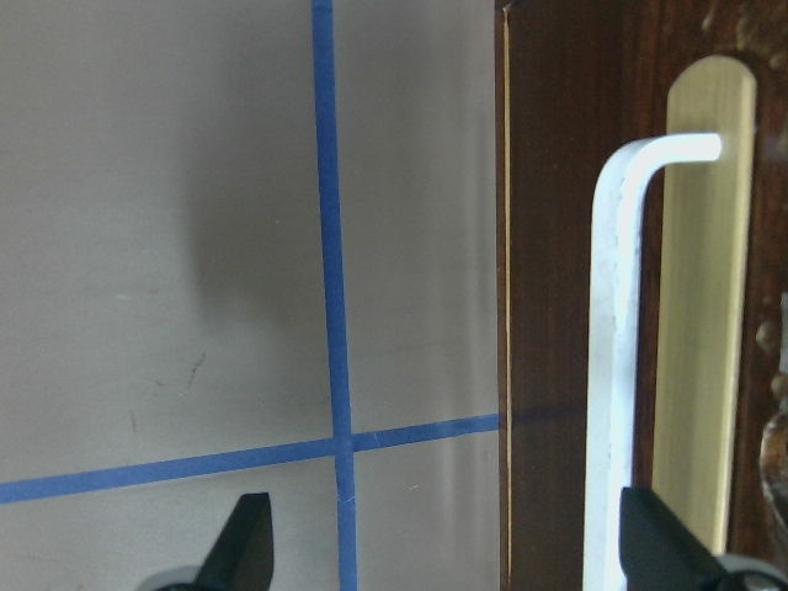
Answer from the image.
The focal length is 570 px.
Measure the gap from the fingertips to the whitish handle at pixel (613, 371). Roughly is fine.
About 6 cm straight-line.

